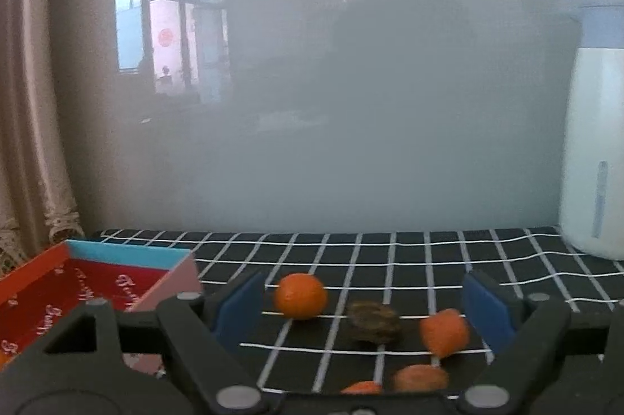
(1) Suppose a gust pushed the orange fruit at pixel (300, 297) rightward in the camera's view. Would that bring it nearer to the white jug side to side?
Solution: Yes
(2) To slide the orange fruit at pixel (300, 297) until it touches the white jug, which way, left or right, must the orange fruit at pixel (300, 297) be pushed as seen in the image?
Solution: Right
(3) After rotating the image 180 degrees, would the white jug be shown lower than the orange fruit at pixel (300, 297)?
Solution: Yes
